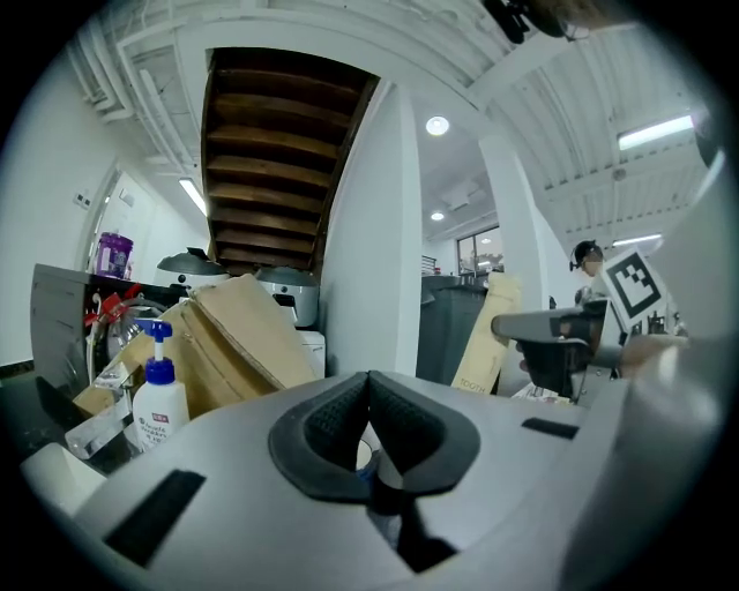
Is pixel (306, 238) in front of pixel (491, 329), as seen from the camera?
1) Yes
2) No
2)
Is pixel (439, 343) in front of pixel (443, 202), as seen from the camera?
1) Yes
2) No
1)
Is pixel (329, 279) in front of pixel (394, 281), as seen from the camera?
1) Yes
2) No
2)
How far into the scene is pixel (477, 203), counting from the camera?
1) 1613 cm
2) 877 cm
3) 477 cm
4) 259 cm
3)
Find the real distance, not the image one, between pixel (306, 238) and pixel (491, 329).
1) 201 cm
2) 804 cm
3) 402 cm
1)
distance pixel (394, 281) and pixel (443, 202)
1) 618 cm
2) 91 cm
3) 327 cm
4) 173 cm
1)
